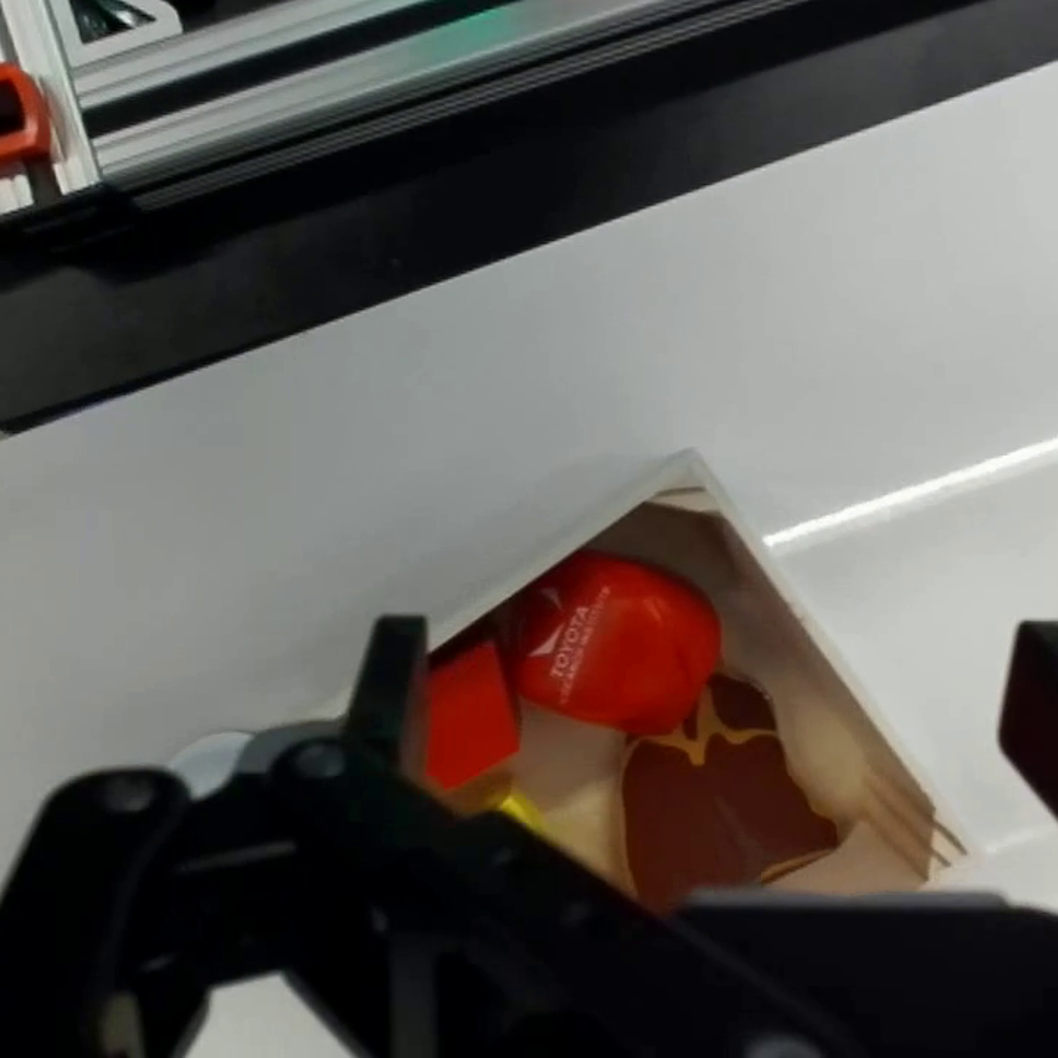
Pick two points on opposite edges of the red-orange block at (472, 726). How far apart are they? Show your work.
Physical span ≈ 3.9 cm
Edge pixels: (472, 638), (472, 781)
Span in the image = 781 - 638 = 143 px
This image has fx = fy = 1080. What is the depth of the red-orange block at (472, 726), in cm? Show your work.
Distance = focal length · physical span / span in the image = 1080 · 3.9 / 143 = 29.5 cm
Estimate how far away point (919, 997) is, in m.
0.09
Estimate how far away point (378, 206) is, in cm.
37.9
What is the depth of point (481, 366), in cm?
34.0
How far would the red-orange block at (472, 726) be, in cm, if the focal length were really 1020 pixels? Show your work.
Distance = focal length · physical span / span in the image = 1020 · 3.9 / 143 = 27.8 cm
